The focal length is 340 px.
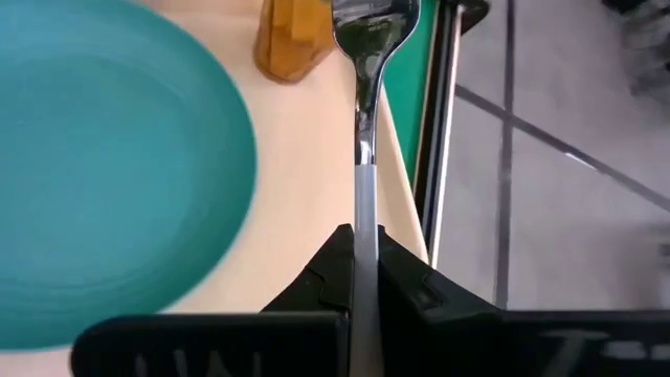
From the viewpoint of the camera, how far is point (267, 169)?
31.7cm

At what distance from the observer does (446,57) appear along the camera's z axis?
0.453 meters

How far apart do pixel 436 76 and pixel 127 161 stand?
0.366 metres

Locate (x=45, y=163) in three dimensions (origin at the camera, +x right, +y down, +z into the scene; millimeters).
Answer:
(-210, -15, 243)

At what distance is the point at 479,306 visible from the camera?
0.201 feet

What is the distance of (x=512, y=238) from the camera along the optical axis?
163.1cm

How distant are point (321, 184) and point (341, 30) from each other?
244 millimetres

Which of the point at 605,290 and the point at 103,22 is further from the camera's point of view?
the point at 605,290

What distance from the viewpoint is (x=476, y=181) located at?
5.309 feet

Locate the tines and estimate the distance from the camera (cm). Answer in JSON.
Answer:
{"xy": [374, 24], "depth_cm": 9.7}

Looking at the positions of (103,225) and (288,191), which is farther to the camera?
(288,191)

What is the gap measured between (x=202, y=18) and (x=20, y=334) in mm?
281

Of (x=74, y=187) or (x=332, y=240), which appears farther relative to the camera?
(x=74, y=187)

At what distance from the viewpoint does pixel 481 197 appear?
160.4 cm

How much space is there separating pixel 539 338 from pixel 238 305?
0.277 m

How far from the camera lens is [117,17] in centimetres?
25.6

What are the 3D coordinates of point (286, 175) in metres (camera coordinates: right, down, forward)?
(-0.045, -0.009, 0.324)

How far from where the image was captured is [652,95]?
2.360 meters
